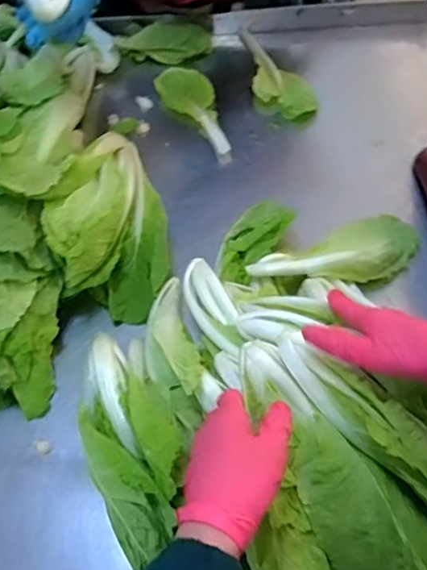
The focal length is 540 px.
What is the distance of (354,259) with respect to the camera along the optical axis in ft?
2.06

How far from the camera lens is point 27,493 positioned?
545 mm

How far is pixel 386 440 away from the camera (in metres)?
0.44

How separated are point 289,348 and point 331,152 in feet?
1.29

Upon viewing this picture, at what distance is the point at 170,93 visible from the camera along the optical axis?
2.781 ft

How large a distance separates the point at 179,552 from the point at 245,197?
1.706ft

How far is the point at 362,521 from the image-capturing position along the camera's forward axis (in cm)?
42.8

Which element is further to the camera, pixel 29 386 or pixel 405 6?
pixel 405 6

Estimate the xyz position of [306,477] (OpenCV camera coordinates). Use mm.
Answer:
(79, 163, 451)

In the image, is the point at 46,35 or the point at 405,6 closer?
the point at 46,35

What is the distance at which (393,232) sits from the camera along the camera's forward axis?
663 mm

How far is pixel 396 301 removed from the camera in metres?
0.63

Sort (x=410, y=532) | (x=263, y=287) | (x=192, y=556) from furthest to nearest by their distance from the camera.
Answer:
(x=263, y=287)
(x=410, y=532)
(x=192, y=556)

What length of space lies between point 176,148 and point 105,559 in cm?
56.3

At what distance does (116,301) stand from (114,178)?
17.6 cm

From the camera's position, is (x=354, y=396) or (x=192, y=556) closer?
(x=192, y=556)

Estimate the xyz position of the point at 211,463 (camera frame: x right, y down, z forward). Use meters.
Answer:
(-0.001, 0.129, 0.387)

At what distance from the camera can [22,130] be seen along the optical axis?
67.1 cm

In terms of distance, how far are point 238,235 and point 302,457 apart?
0.29m

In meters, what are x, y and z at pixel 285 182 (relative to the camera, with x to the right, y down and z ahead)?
(0.102, -0.144, 0.759)

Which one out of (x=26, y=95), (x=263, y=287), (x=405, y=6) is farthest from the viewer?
(x=405, y=6)

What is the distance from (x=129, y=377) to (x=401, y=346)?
28.4 cm

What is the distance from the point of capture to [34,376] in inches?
23.27
